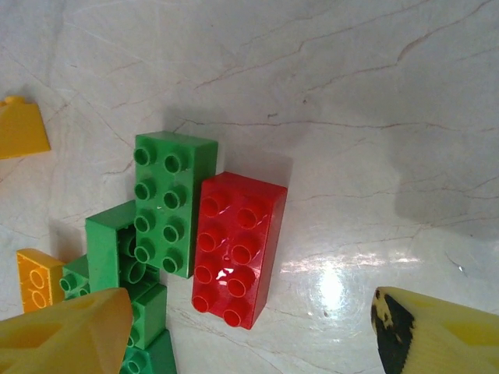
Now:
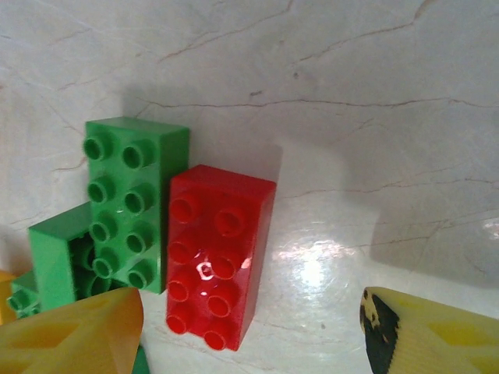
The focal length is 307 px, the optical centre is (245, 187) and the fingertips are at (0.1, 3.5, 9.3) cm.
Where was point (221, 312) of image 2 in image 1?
[238, 292]
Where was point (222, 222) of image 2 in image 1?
[242, 217]
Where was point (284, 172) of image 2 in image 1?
[294, 179]
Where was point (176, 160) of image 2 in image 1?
[206, 167]
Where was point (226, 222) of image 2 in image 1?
[245, 217]
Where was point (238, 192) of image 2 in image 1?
[255, 193]
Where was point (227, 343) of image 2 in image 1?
[242, 321]
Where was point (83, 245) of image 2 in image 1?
[127, 234]
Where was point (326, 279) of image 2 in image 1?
[328, 271]
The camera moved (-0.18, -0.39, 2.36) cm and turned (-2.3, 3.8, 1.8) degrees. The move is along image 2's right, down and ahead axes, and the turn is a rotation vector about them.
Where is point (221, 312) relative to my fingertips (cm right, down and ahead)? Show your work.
Match in image 1: (238, 292)
Lens distortion: small
With the camera's turn undone = (238, 292) rotated by (2.3, -3.8, -1.8) degrees = (221, 279)
Disparity in y = 279 - 312 = -33 px
Pixels from centre = 279 - 187 = 92 px
Depth = (focal length * move down - pixels from centre * move ahead) / disparity = (307 * (-0.39) - 92 * 2.36) / (-33) = (-119.73 - 217.12) / (-33) = -336.85 / (-33) = 10.2 cm
Right of the camera = (x - centre x) * depth / focal length = (221 - 245) * 10.2 / 307 = -0.8 cm
Down from the camera = (y - centre y) * depth / focal length = (312 - 187) * 10.2 / 307 = 4.2 cm
From the fingertips = (right, down, depth) - fingertips = (-0.8, 4.2, 10.2) - (0.1, 3.5, 9.3) = (-0.9, 0.7, 0.9) cm
Would closing now pinch that exact spot? maybe
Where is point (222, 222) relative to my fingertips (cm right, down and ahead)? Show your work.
Match in image 1: (242, 217)
Lens distortion: small
With the camera's turn undone = (242, 217) rotated by (2.3, -3.8, -1.8) degrees = (222, 205)
Disparity in y = 205 - 222 = -17 px
Pixels from centre = 205 - 187 = 18 px
Depth = (focal length * move down - pixels from centre * move ahead) / disparity = (307 * (-0.39) - 18 * 2.36) / (-17) = (-119.73 - 42.48) / (-17) = -162.21 / (-17) = 9.5 cm
Right of the camera = (x - centre x) * depth / focal length = (222 - 245) * 9.5 / 307 = -0.7 cm
Down from the camera = (y - centre y) * depth / focal length = (222 - 187) * 9.5 / 307 = 1.1 cm
From the fingertips = (right, down, depth) - fingertips = (-0.7, 1.1, 9.5) - (0.1, 3.5, 9.3) = (-0.8, -2.4, 0.2) cm
Would closing now pinch that exact spot? no
